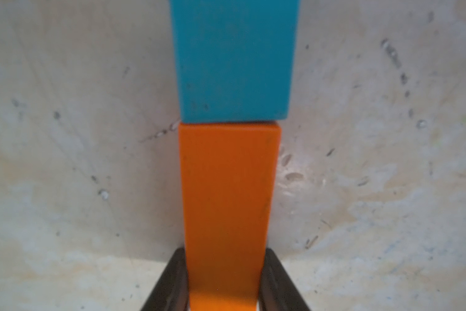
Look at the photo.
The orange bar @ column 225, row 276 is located 1.7 cm from the end effector's fingertips.
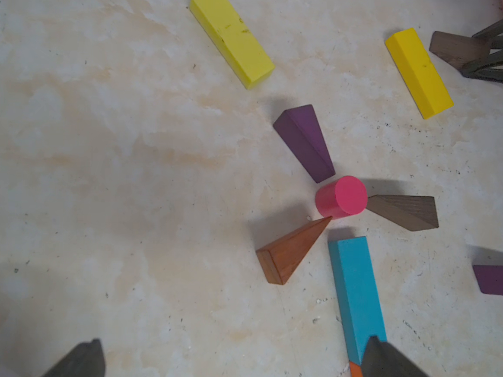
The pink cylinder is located 16.6 cm from the end effector's fingertips.
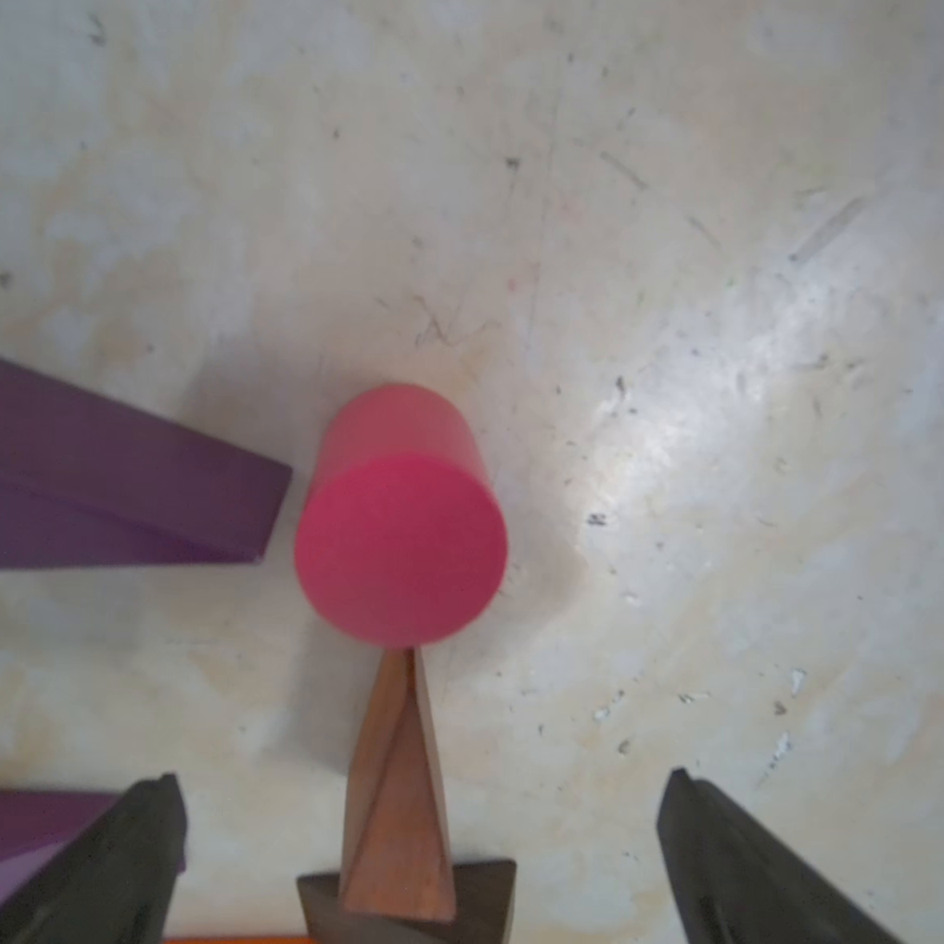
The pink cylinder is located 5.1 cm from the end effector's fingertips.
